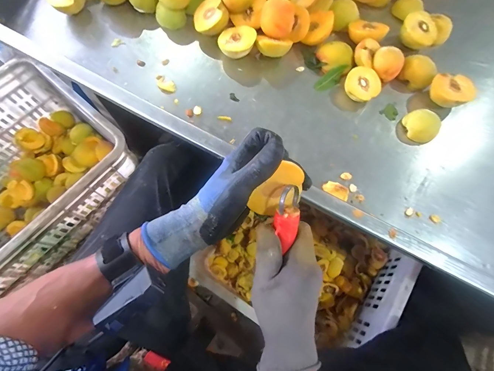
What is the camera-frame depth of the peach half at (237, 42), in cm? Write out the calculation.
Edge pixels: (217, 40), (255, 40)
Real size across the line of sight ≈ 6.6 cm
Apparent size = 255 - 217 = 38 px
Focal length ≈ 280 px
Distance from the camera = focal length × real size / apparent size = 280 × 6.6 / 38 = 48.6 cm
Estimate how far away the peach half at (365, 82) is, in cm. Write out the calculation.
Edge pixels: (344, 84), (381, 84)
Real size across the line of sight ≈ 6.2 cm
Apparent size = 381 - 344 = 37 px
Distance from the camera = focal length × real size / apparent size = 280 × 6.2 / 37 = 46.9 cm
